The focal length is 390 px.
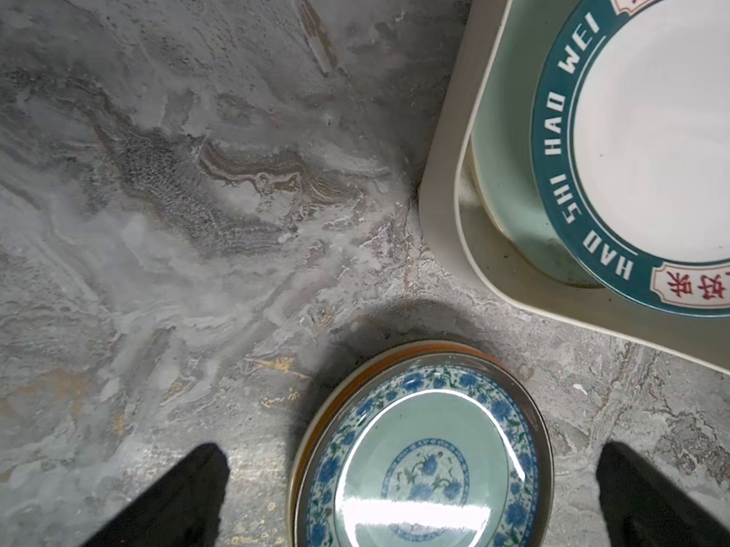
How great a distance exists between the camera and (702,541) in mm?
60

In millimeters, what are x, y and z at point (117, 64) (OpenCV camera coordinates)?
(-122, -98, 207)

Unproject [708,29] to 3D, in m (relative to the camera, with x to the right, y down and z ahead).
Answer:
(0.176, -0.117, 0.173)

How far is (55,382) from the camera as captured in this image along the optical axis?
21.4cm

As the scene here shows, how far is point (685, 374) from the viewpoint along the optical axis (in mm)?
298

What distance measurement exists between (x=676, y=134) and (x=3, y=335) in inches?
13.80

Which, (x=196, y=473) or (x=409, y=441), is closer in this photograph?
(x=196, y=473)

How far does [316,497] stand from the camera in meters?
0.211

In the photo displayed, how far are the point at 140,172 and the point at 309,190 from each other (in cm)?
8.3

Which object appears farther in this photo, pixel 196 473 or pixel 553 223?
pixel 553 223

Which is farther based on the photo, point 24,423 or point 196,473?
point 24,423

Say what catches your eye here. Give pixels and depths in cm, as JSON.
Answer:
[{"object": "blue plate", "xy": [426, 487], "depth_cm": 22.5}]

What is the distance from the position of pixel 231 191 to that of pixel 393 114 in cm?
10.2

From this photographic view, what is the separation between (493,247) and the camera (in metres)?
0.252

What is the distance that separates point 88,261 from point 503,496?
0.253 meters

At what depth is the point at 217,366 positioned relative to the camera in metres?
0.228

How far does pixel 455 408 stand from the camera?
0.222m

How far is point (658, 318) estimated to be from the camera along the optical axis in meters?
0.233
